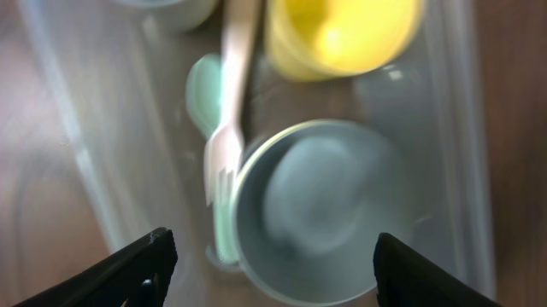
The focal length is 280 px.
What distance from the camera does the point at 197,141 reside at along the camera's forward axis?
0.218m

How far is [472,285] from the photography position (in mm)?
280

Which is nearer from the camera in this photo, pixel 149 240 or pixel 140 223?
pixel 149 240

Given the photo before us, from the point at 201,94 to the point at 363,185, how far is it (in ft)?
0.459

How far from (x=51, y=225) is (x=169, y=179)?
0.311 ft

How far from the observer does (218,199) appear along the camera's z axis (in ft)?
0.691

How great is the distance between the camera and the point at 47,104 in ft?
0.650

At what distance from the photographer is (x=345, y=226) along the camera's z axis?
210 mm

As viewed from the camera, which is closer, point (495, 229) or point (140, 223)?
point (140, 223)

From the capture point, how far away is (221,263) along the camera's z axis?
23.5 cm

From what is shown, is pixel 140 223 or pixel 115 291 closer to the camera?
pixel 115 291

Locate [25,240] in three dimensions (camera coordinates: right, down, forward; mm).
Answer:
(-187, 67, 209)

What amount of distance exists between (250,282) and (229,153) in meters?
0.121

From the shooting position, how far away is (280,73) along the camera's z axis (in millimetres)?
221

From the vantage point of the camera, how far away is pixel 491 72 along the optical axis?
24.9cm

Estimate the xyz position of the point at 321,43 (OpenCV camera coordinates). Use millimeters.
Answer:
(40, -87, 219)

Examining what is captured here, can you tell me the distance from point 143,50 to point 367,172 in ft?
0.612

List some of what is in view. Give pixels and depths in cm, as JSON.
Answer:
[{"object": "spoon", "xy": [203, 85], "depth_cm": 21.2}, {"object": "fork", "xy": [227, 119], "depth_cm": 20.9}, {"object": "pale blue bowl", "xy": [329, 212], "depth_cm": 20.9}]
